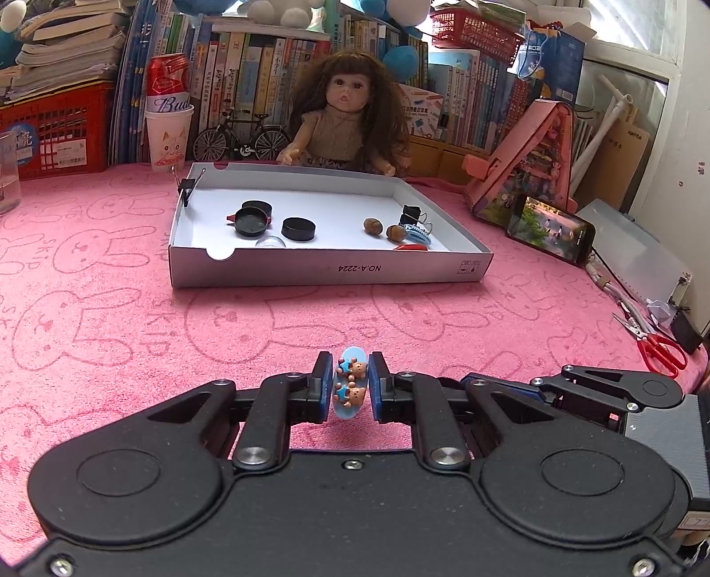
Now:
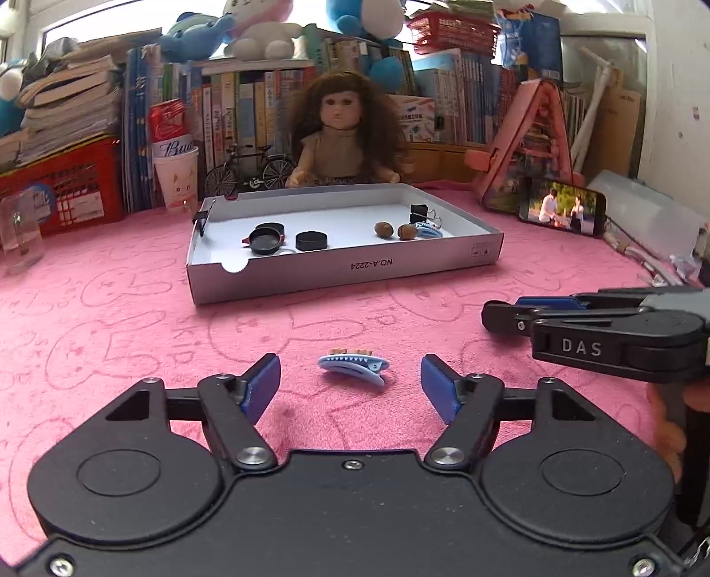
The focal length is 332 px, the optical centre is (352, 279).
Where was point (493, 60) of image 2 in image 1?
[509, 68]
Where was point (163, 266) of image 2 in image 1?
[141, 235]
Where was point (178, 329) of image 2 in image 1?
[153, 313]
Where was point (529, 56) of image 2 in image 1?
[546, 71]
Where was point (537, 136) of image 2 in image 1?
[540, 156]
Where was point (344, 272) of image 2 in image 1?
[330, 273]
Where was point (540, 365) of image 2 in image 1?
hidden
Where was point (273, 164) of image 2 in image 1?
[268, 134]
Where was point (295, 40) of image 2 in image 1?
[314, 11]
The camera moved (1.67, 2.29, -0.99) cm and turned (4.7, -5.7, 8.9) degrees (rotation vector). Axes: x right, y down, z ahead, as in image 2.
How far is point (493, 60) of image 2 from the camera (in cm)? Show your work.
Same point in image 1: (509, 68)
Lens distortion: too large to triangulate
Depth: about 63.6 cm
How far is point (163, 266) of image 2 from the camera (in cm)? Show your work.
Same point in image 1: (141, 235)
Lens distortion: too large to triangulate
Depth: about 30.3 cm
